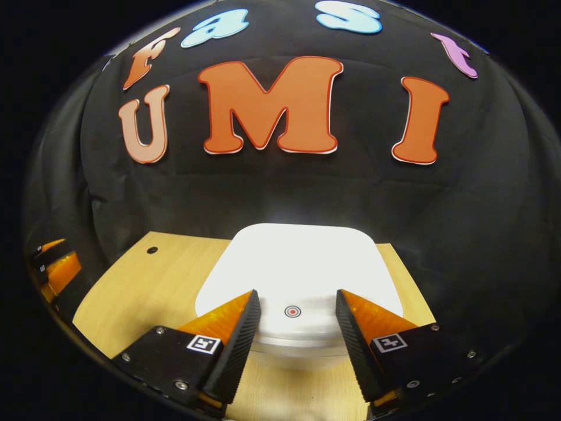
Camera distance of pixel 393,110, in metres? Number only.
0.336
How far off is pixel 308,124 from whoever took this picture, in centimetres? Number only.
39.5
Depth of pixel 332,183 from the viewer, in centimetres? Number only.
47.5
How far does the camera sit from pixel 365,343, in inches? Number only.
2.7
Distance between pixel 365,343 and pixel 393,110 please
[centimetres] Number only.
49.1
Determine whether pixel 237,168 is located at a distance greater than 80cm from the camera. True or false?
False.
